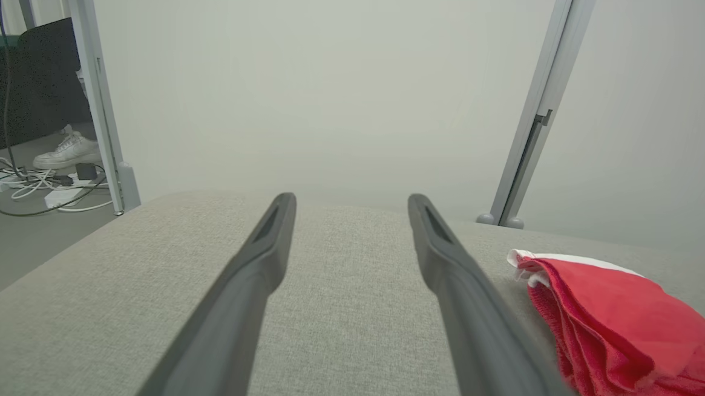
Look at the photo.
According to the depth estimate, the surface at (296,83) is 66cm from the camera.
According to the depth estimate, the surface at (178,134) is 77cm from the camera.
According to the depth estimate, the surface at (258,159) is 77cm from the camera.
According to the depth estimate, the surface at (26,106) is 131cm from the camera.
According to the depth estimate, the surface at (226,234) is 36cm from the camera.
